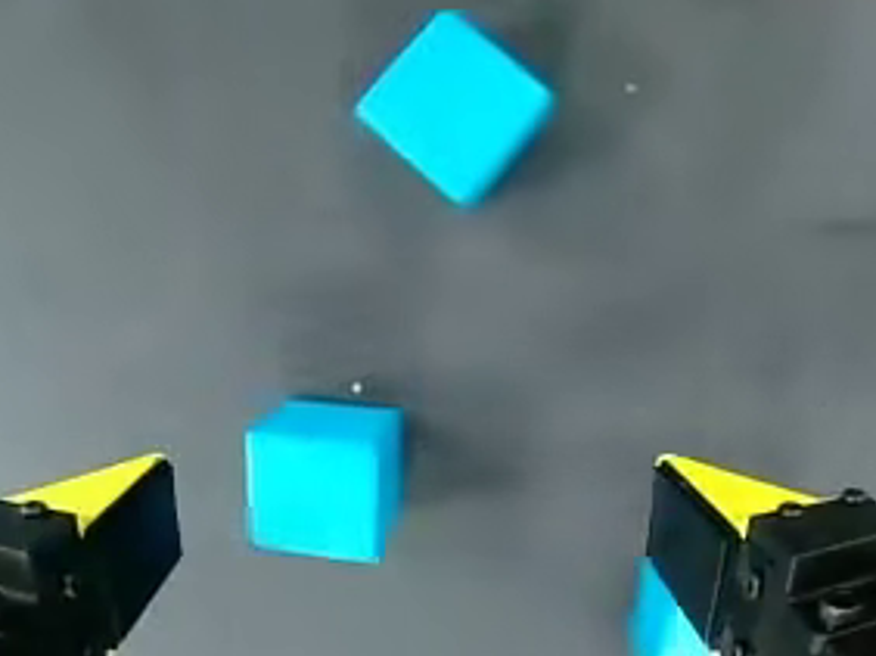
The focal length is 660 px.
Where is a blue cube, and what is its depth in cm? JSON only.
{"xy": [455, 104], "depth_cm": 13.1}
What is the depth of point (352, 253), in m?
0.163
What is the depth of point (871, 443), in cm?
14.5
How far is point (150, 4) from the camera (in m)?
0.171
